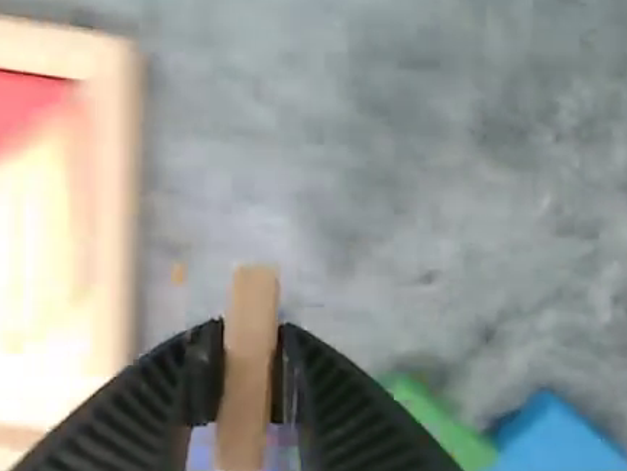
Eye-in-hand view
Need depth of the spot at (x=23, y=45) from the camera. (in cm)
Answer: I'd estimate 13.7 cm.
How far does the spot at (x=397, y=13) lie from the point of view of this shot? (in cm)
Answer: Somewhere near 14.6 cm.
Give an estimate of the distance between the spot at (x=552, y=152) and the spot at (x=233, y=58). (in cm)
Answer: 7.8 cm
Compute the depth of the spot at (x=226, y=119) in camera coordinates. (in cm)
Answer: Estimated at 15.5 cm.
